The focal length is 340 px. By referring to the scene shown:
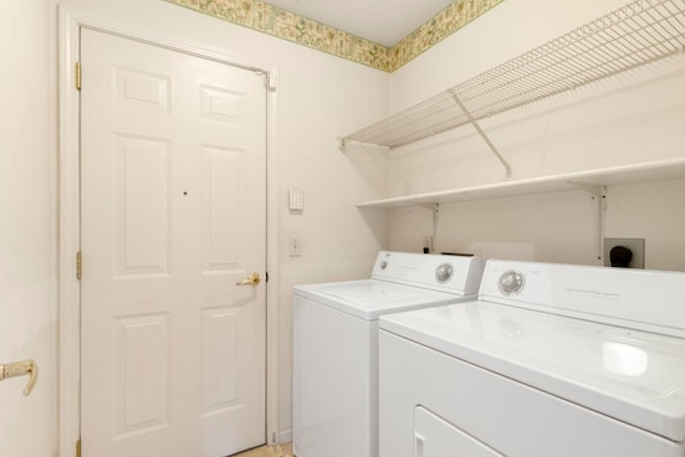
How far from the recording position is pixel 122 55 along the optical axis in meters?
1.60

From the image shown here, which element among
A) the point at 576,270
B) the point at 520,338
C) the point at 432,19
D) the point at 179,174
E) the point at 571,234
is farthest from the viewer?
the point at 432,19

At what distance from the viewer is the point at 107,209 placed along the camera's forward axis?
1550 mm

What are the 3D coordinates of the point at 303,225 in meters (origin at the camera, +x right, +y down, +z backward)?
(-0.23, -0.02, -2.05)

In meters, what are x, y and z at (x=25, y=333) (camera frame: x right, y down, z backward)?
(-1.03, 0.34, -1.09)

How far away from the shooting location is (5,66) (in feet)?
3.23

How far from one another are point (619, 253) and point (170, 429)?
2.14 meters

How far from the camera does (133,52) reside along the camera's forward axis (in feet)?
5.31

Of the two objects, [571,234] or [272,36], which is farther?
[272,36]

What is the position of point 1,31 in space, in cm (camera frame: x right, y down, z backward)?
(-95, -55, -96)

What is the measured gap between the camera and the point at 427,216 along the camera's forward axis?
2140 mm

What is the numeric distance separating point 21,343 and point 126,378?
62 centimetres

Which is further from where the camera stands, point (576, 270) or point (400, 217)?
point (400, 217)

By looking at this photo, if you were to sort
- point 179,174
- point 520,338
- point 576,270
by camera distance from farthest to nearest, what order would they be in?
point 179,174
point 576,270
point 520,338

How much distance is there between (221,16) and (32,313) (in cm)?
163

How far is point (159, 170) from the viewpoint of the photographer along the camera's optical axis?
1.67m

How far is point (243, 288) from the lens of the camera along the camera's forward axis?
6.08 feet

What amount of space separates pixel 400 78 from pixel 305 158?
3.02ft

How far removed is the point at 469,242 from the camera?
6.15ft

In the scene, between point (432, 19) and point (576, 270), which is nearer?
point (576, 270)

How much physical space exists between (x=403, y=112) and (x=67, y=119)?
1.53m

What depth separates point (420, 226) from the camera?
2176 mm

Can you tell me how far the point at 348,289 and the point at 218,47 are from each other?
144 centimetres
